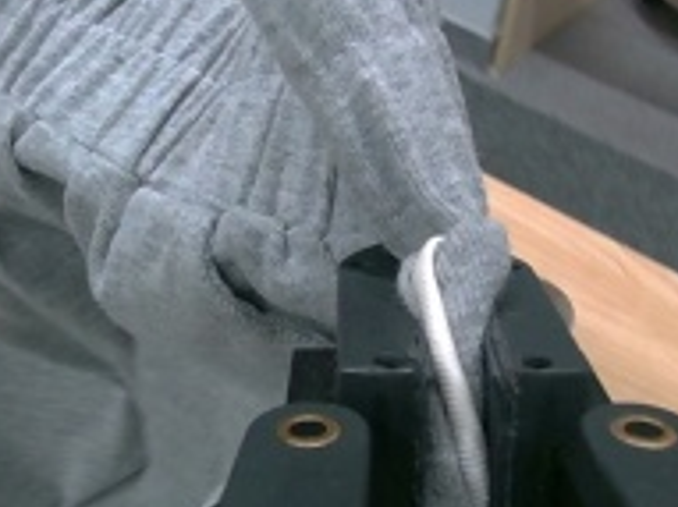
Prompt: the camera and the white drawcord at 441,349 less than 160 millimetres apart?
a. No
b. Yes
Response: b.

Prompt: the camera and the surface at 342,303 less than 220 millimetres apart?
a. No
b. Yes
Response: b.

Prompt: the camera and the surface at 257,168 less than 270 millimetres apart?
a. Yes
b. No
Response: a.

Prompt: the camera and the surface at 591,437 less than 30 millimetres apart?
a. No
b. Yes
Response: a.

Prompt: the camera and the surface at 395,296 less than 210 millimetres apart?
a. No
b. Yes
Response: b.

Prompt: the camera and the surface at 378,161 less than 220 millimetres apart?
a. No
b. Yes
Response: b.

